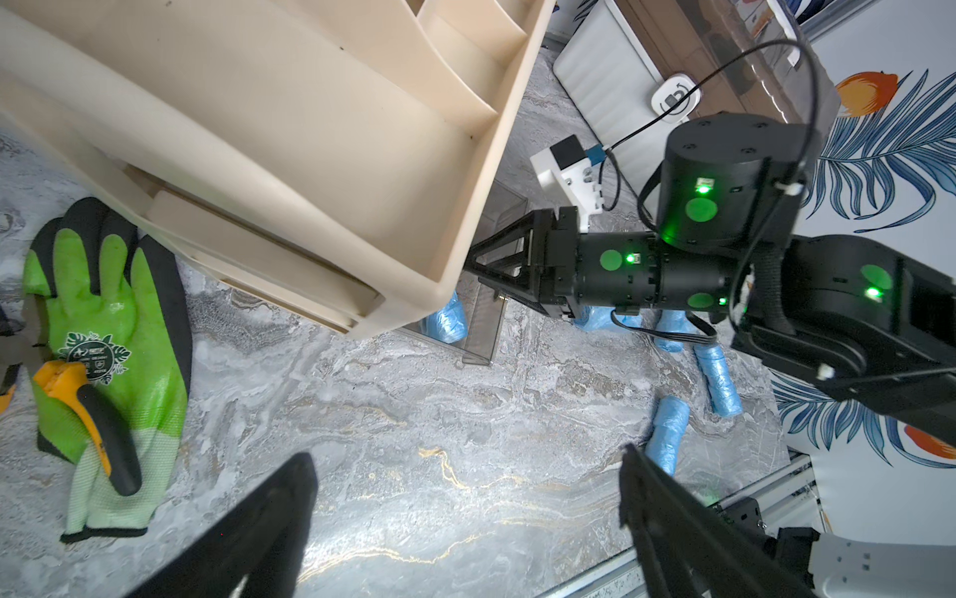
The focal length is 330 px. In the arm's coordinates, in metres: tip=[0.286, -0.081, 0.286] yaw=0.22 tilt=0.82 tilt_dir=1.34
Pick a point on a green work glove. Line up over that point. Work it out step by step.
Green work glove: pixel (104, 290)
Spot straight below the gripper: (356, 402)
Error right in the image ≈ -0.200 m
Error up in the image ≈ 0.087 m
Image right, in the arm's axes = (cos(yaw), sin(yaw)) = (cos(0.22), sin(0.22)) = (0.976, 0.218)
Image up, in the arm's axes = (-sin(yaw), cos(yaw)) = (-0.218, 0.976)
Move = error right × image right + error up × image up = -0.200 × (0.976, 0.218) + 0.087 × (-0.218, 0.976) = (-0.214, 0.041) m
Goal = tip + move = (0.286, -0.081) + (-0.214, 0.041) = (0.072, -0.040) m
Length of the move = √((-0.214)² + 0.041²) = 0.218 m
Lined up before the move (within 0.02 m)? 0.218 ≥ 0.02, so no
